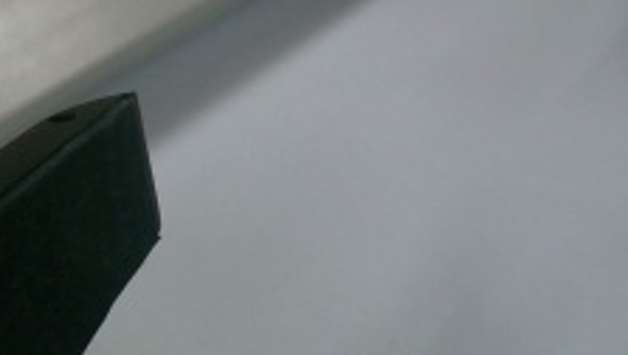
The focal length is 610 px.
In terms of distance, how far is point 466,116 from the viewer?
237 millimetres

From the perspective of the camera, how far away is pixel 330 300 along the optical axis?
0.20 meters

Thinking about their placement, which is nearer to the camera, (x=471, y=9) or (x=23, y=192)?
(x=23, y=192)

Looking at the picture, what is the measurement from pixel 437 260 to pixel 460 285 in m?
0.01

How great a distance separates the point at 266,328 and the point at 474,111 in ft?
0.38

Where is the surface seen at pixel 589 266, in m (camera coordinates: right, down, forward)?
(0.090, 0.029, 0.192)

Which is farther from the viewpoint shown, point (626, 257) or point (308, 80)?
point (308, 80)

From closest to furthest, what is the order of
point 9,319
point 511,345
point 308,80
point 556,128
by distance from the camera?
1. point 9,319
2. point 511,345
3. point 556,128
4. point 308,80

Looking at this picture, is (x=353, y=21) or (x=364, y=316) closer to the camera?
(x=364, y=316)

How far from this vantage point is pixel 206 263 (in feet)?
0.68

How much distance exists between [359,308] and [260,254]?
0.04 metres

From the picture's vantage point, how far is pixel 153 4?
0.903 feet

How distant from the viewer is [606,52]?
0.830 feet

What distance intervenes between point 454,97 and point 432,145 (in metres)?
0.03

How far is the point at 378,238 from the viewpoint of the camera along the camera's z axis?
0.21 m

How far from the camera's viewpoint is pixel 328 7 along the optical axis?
28.8cm

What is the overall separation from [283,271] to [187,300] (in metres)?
0.03

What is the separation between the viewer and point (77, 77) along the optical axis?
0.25 metres

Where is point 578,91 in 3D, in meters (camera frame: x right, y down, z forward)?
(0.110, -0.035, 0.239)

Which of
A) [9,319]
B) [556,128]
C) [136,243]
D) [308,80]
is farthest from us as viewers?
[308,80]

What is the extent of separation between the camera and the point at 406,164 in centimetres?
22.5

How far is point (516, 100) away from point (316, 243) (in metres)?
0.10

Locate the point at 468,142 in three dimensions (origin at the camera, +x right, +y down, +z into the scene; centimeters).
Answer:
(6.0, -1.3, 22.9)
